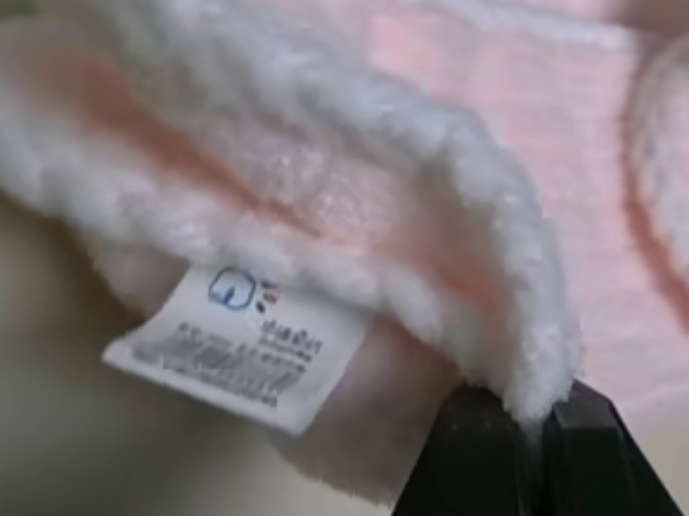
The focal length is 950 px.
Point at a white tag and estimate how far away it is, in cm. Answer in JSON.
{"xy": [263, 351], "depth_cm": 11.9}
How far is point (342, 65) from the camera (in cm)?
11.4
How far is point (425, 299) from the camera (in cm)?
11.6
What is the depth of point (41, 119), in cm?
12.0
